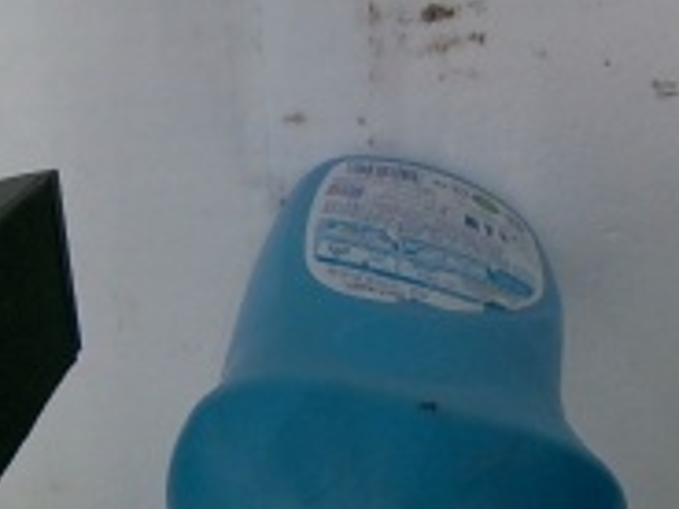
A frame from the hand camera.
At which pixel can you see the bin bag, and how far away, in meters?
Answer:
no bin bag in this image
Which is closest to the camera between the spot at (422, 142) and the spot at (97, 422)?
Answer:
the spot at (422, 142)
